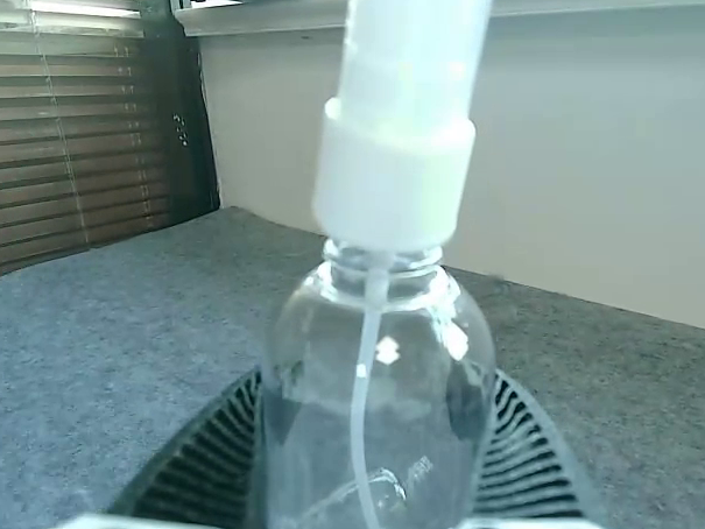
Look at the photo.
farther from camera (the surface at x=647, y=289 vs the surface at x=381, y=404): the surface at x=647, y=289
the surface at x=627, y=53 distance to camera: 41 centimetres
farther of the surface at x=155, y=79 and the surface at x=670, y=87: the surface at x=155, y=79
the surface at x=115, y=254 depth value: 66 centimetres
